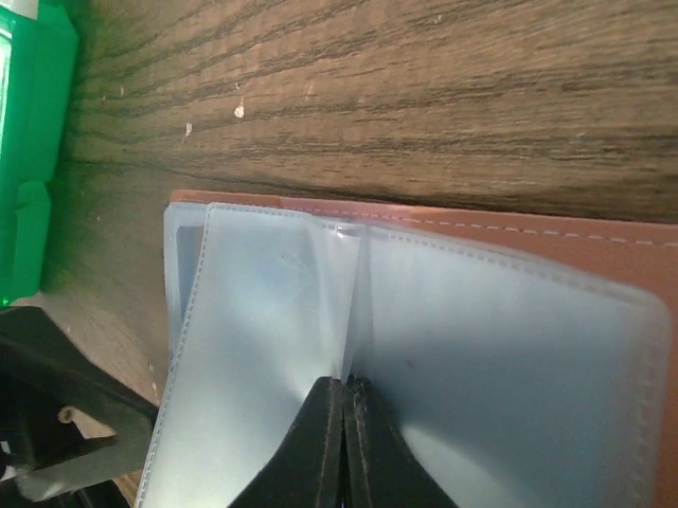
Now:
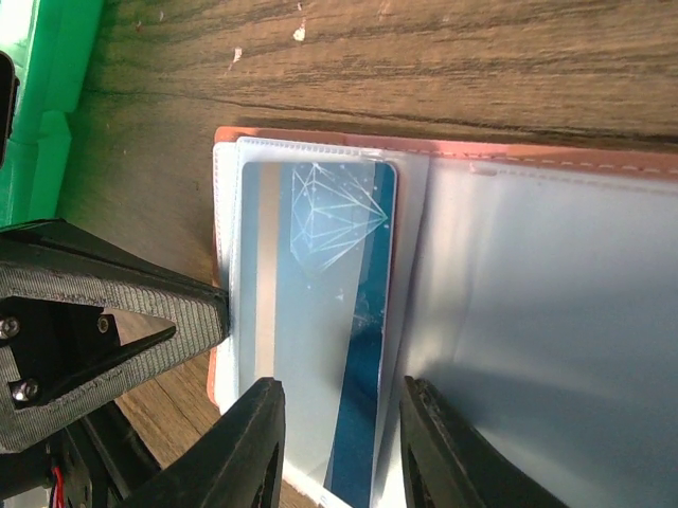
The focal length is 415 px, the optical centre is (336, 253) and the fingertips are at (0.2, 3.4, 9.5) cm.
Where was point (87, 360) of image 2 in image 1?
[53, 449]
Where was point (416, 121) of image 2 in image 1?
[345, 196]
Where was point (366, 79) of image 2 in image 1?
[298, 155]
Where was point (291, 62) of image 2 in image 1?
[235, 138]
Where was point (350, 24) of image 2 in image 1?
[281, 103]
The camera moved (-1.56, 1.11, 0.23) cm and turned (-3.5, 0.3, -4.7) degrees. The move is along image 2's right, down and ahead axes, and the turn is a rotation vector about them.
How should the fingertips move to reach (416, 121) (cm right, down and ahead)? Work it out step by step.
In image 1: (345, 196)
Lens distortion: small
With the camera's turn undone = (345, 196) rotated by (3.5, -0.3, 4.7) degrees = (349, 171)
Shift in x = 349 - 416 = -67 px
Pixels from centre = 349 - 336 = 13 px
Depth = (focal length * move right - pixels from centre * move ahead) / shift = (415 * (-1.56) - 13 * 0.23) / (-67) = (-647.4 - 2.99) / (-67) = -650.39 / (-67) = 9.7 cm
Right of the camera = (x - centre x) * depth / focal length = (416 - 336) * 9.7 / 415 = 1.9 cm
Down from the camera = (y - centre y) * depth / focal length = (121 - 253) * 9.7 / 415 = -3.1 cm
Offset = (right, down, depth) - fingertips = (1.9, -3.1, 9.7) - (0.2, 3.4, 9.5) = (1.7, -6.5, 0.2) cm
Would the fingertips close on that exact spot? no
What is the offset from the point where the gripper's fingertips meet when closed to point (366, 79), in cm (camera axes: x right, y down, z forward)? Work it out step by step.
In image 1: (298, 155)
Lens distortion: small
With the camera's turn undone = (298, 155) rotated by (3.5, -0.3, 4.7) degrees = (305, 125)
Shift in x = 305 - 366 = -61 px
Pixels from centre = 305 - 336 = -31 px
Depth = (focal length * move right - pixels from centre * move ahead) / shift = (415 * (-1.56) - (-31) * 0.23) / (-61) = (-647.4 - (-7.13)) / (-61) = -640.27 / (-61) = 10.5 cm
Right of the camera = (x - centre x) * depth / focal length = (366 - 336) * 10.5 / 415 = 0.8 cm
Down from the camera = (y - centre y) * depth / focal length = (79 - 253) * 10.5 / 415 = -4.4 cm
Offset = (right, down, depth) - fingertips = (0.8, -4.4, 10.5) - (0.2, 3.4, 9.5) = (0.6, -7.8, 1.0) cm
Would the fingertips close on that exact spot? no
